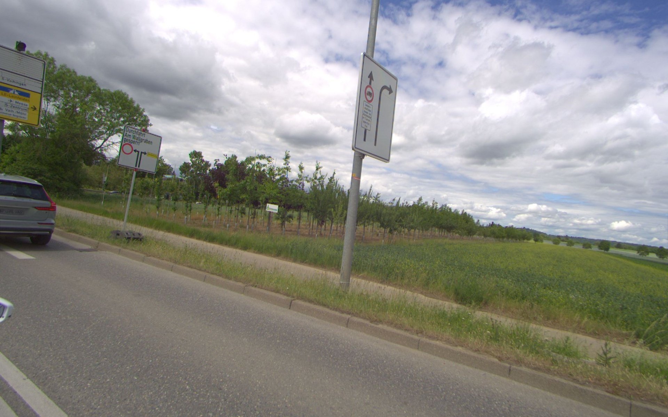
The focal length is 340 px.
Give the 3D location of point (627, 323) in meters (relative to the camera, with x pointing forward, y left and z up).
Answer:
(9.81, -8.34, -2.92)

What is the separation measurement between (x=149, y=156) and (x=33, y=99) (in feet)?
49.4

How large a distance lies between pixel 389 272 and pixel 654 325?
7714 mm

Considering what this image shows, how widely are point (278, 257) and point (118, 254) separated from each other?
807 centimetres

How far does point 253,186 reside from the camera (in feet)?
73.8

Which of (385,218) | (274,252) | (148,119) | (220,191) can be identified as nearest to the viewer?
(274,252)

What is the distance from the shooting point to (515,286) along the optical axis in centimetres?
1178

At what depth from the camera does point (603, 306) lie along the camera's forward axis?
10084mm

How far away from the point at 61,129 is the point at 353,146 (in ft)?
113

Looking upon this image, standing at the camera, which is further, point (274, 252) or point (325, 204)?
point (325, 204)

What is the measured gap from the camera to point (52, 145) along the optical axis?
36.1 meters

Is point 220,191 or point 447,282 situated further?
point 220,191

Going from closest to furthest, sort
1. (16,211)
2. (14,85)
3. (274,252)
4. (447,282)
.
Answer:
(16,211) → (447,282) → (274,252) → (14,85)

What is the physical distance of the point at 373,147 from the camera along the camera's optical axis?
6.25 metres

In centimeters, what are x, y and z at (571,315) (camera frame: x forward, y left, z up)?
(967, -664, -265)

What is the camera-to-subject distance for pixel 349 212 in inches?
1132

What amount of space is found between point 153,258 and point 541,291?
11.7m

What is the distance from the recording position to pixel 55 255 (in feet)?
23.0

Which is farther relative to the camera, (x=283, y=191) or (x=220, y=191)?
(x=283, y=191)

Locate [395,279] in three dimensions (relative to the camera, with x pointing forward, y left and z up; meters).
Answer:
(12.83, -2.23, -2.21)

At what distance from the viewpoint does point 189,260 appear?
7.11 metres

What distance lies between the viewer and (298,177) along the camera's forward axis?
27819 mm

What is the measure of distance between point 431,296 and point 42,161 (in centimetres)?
3737
